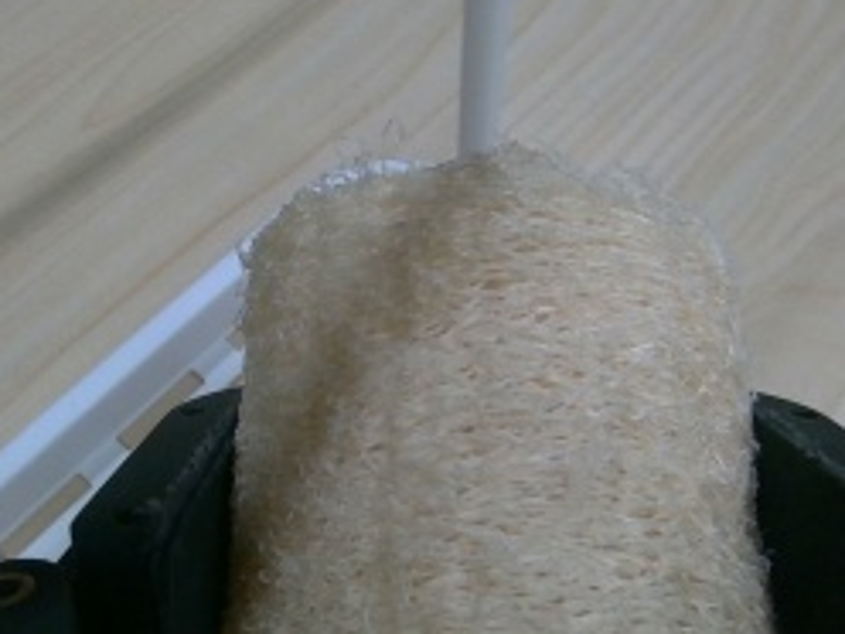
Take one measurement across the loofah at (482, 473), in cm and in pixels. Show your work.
True size: about 4.6 cm
Edges: (240, 473), (747, 473)
Apparent size = 747 - 240 = 507 px
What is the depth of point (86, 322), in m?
0.174
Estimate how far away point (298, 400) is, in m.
0.064
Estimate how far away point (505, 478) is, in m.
0.057
